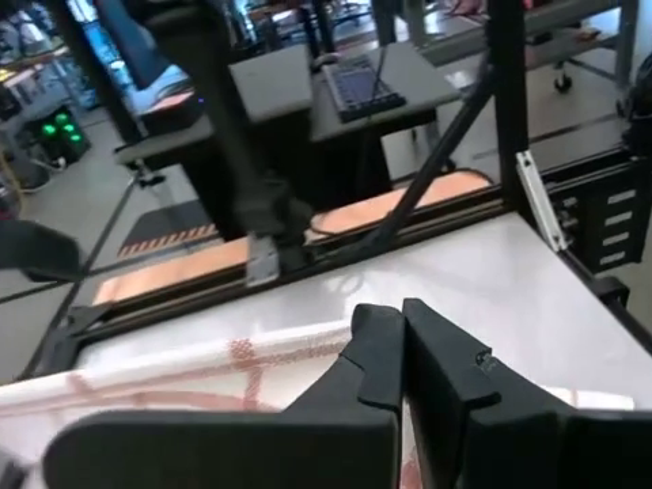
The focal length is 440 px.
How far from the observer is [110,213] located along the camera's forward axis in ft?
10.393

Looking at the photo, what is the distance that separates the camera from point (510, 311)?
535 millimetres

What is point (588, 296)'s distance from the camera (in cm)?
51.4

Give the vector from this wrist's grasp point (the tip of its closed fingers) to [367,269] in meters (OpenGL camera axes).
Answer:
(0.046, -0.019, -0.579)

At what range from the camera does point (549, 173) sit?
694mm

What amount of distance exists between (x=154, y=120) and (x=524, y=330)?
0.962 meters

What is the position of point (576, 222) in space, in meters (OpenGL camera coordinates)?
(0.424, 0.038, -0.708)

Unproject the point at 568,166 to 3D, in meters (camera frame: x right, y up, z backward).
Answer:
(0.401, 0.130, -0.694)

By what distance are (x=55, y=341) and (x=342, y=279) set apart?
0.490m

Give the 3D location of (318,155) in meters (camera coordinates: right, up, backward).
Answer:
(-0.016, 0.215, -1.072)

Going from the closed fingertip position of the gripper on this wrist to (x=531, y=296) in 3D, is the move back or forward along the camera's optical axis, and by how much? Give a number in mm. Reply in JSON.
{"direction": "forward", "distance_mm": 435}

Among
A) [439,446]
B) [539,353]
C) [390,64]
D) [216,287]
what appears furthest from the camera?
[390,64]

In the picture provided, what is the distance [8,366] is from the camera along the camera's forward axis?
91.23 inches

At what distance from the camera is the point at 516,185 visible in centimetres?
65.3

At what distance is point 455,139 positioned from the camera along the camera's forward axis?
60.2 centimetres

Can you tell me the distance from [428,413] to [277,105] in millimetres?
1049

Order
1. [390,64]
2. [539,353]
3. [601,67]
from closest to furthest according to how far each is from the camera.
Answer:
[539,353], [390,64], [601,67]

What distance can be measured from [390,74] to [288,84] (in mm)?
314

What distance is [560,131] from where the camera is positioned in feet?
7.709

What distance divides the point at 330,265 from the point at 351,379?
0.638 m

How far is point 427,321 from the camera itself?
8.9 centimetres

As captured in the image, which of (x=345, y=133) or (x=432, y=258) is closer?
(x=432, y=258)

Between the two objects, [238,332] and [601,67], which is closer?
[238,332]

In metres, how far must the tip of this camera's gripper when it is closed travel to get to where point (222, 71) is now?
0.504

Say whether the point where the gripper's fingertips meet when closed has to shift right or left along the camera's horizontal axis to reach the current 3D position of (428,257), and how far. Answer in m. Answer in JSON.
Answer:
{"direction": "right", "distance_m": 0.138}

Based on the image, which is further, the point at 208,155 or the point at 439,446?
the point at 208,155

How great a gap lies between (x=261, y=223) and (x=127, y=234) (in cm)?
246.5
